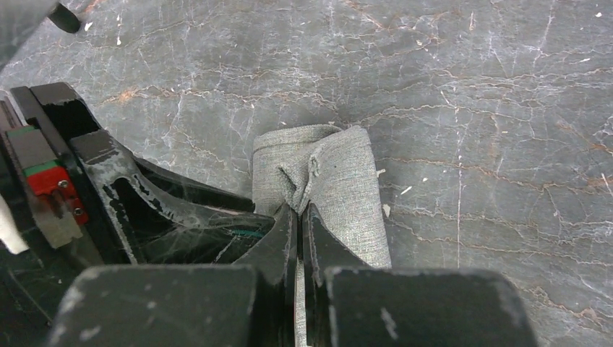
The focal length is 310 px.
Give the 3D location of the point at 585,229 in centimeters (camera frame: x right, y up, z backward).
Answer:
(15.3, -3.0, -16.8)

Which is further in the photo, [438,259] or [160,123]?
[160,123]

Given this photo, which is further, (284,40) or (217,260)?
(284,40)

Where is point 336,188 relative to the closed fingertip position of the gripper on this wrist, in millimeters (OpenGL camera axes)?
(19, 9, -20)

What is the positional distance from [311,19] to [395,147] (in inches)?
4.60

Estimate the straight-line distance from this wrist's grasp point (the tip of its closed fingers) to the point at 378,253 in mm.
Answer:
57

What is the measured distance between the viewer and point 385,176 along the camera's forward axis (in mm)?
204

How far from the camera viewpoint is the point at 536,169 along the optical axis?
179mm

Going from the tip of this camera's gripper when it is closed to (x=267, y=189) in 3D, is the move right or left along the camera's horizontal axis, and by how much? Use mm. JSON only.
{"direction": "left", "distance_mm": 20}

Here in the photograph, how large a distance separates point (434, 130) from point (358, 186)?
0.235 ft

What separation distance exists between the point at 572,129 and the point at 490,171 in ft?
0.16

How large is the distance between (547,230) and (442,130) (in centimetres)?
8.0

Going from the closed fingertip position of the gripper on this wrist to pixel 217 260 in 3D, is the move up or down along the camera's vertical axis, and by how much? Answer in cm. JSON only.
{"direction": "down", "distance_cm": 1.8}

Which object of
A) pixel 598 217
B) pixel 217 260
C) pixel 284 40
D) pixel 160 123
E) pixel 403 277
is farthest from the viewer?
pixel 160 123

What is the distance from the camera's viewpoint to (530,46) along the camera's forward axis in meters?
0.19

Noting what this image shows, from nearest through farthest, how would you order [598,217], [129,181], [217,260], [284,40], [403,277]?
1. [403,277]
2. [129,181]
3. [217,260]
4. [598,217]
5. [284,40]

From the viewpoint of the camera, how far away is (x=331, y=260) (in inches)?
3.21

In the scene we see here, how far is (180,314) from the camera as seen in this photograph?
1.23 inches

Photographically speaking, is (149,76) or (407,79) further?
(149,76)

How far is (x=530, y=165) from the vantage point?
0.18 metres

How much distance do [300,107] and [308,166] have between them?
7.0cm

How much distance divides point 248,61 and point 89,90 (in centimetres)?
16.7

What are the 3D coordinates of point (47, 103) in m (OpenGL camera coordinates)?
(-0.086, 0.024, -0.104)

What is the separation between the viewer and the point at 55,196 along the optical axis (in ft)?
0.26

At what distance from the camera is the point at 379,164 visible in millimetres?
206

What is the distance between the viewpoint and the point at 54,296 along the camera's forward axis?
8.3 centimetres

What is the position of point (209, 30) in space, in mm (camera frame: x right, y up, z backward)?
(-80, 121, -261)
